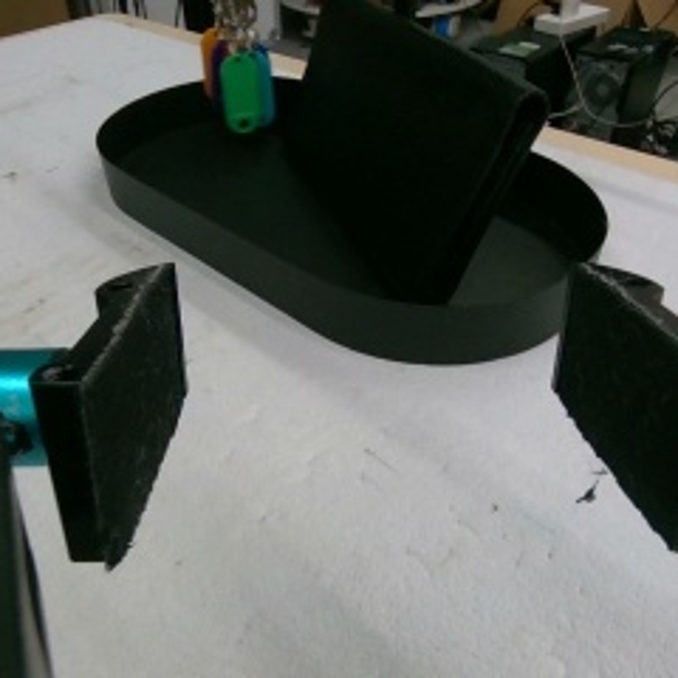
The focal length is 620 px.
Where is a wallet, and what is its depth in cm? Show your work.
Location: (416, 122)
Endpoints: (346, 230), (445, 42)
Size in pixels = sqrt((445 - 346)**2 + (230 - 42)**2) = 212 px
Real size ~ 9.8 cm
Depth = focal length * real size / size in pixels = 620 * 9.8 / 212 = 28.7 cm
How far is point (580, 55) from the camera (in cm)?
158.7
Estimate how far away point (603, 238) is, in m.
0.25
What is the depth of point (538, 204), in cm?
32.5
